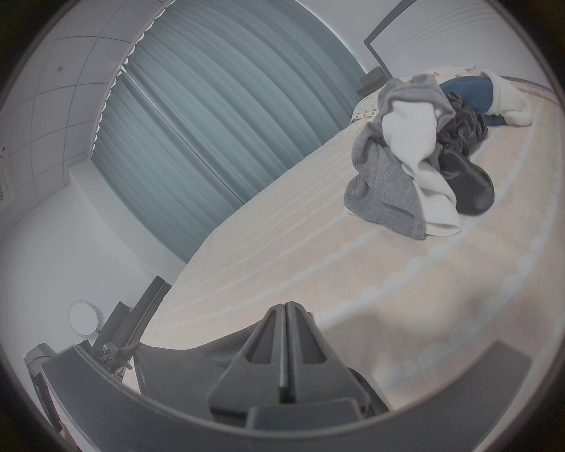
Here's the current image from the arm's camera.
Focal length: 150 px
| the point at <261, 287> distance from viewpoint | 26.7 centimeters |
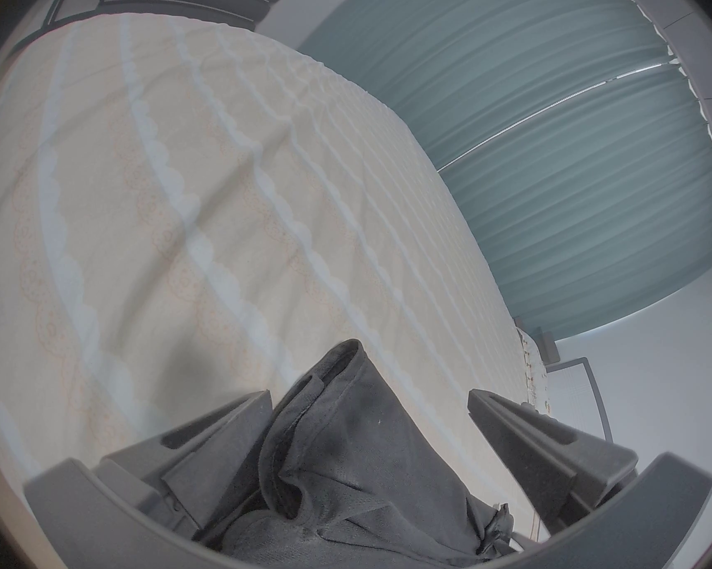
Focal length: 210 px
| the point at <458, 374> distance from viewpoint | 28.6 centimeters |
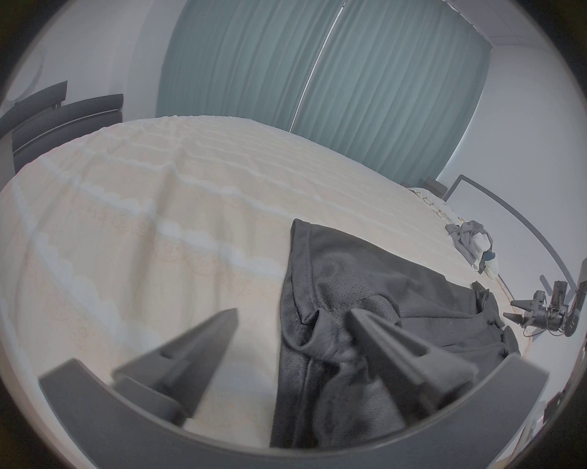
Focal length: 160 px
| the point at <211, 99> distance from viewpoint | 123.8 centimeters |
